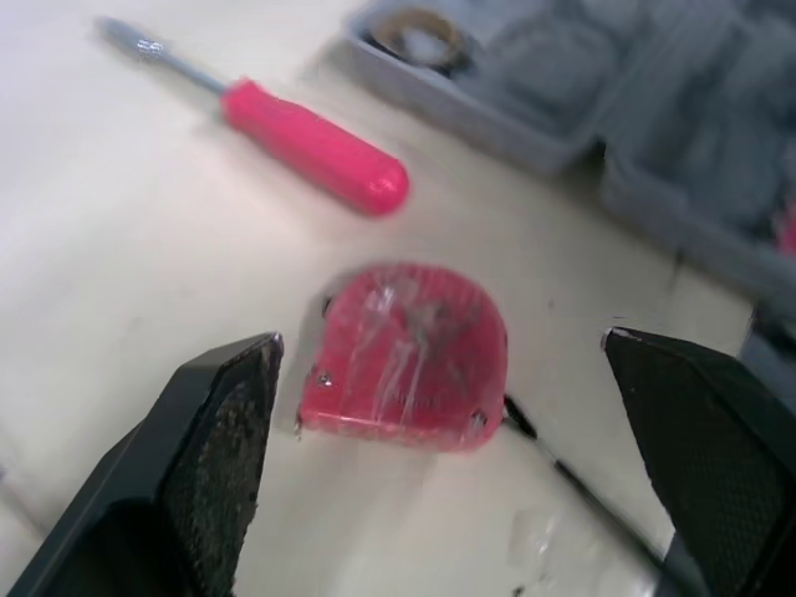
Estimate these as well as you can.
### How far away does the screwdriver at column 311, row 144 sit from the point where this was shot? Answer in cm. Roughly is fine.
Around 18 centimetres

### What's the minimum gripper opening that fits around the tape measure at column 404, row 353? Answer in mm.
Around 55 millimetres

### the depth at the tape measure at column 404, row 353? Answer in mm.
Around 143 millimetres

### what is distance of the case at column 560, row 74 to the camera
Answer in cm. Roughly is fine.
Around 21 centimetres

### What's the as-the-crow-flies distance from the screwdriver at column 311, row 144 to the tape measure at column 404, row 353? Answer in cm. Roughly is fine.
Around 9 centimetres

